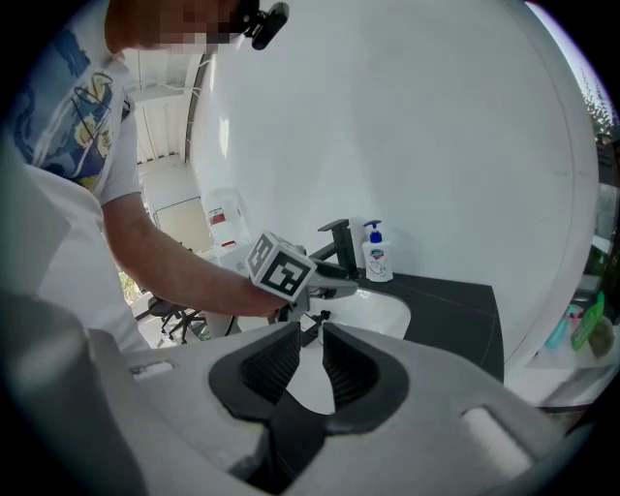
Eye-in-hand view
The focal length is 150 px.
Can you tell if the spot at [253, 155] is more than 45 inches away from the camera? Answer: no
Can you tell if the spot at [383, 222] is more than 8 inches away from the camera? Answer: yes
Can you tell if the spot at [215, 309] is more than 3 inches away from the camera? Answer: yes
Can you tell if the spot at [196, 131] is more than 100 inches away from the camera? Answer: no
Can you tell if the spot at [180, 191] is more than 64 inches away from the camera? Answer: yes
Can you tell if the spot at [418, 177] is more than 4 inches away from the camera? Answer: yes
